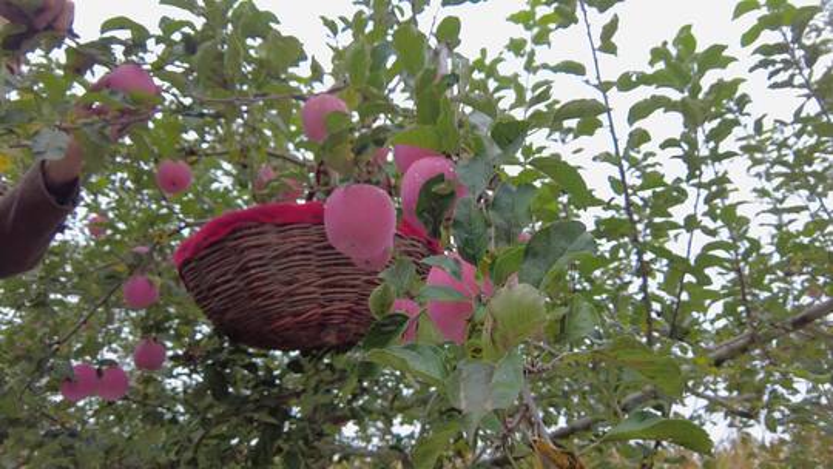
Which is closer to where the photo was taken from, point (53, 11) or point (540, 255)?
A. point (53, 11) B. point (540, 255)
B
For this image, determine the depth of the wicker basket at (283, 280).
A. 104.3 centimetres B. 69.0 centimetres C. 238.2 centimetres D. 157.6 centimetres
D
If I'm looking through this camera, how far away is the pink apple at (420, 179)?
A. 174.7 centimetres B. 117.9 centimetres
B
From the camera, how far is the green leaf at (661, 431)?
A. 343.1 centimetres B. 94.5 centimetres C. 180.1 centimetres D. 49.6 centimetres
B
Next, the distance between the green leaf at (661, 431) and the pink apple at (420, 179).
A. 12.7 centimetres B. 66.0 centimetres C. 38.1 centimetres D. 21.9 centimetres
C
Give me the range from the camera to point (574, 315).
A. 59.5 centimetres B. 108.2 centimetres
B
